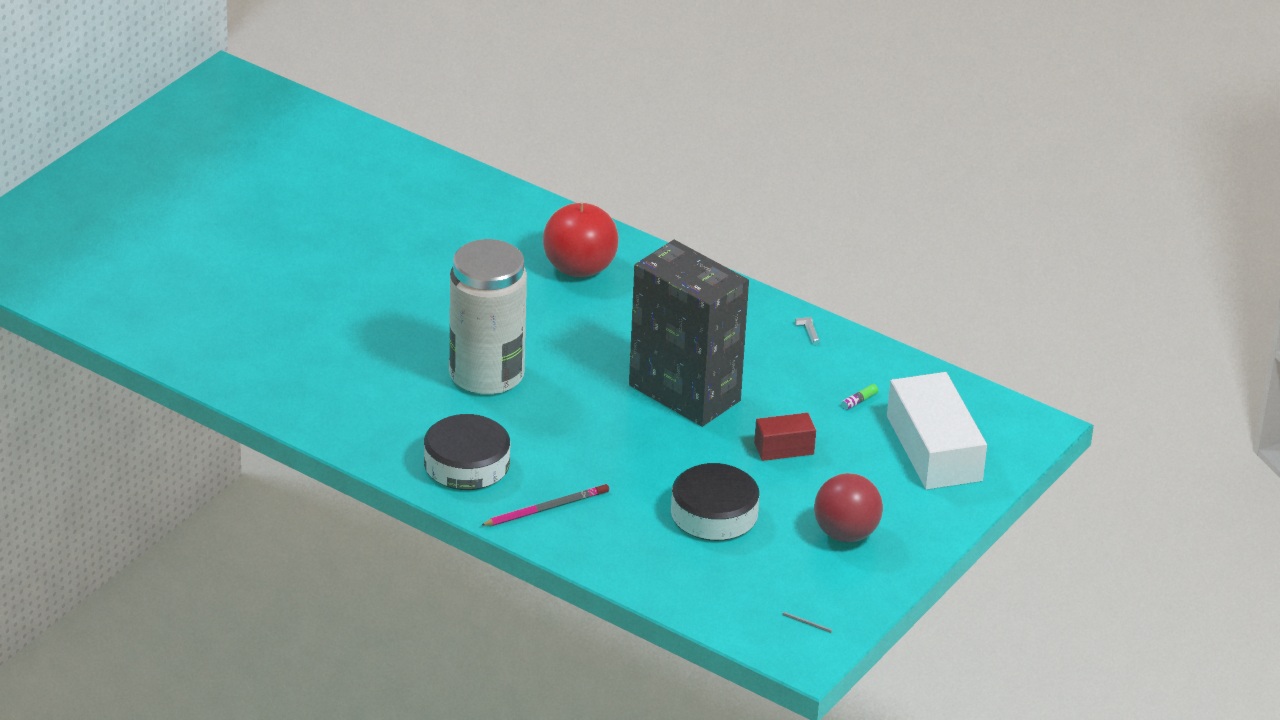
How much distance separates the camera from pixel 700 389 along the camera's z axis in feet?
12.52

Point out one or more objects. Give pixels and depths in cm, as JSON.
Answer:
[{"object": "block", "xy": [785, 436], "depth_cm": 378.7}, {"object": "pencil", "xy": [547, 505], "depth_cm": 372.2}]

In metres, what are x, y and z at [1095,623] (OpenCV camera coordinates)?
(0.547, 0.317, 4.590)

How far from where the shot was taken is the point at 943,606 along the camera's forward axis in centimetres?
460.4

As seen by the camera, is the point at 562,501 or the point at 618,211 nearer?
the point at 562,501

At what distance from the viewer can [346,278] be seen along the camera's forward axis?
4018mm

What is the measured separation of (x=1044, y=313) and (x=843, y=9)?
30.85 inches

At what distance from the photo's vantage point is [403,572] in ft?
15.15

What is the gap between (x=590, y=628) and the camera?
4.55 metres

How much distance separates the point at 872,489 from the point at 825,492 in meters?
0.04

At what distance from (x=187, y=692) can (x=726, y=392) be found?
91.8 centimetres

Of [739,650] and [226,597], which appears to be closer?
[739,650]

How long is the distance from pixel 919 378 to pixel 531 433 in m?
0.39

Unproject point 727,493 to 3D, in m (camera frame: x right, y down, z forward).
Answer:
(0.085, 0.129, 3.702)

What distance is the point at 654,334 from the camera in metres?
3.83

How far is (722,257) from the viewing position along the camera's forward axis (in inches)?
203.22

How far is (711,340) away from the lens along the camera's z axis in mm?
3779

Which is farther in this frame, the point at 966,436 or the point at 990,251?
the point at 990,251
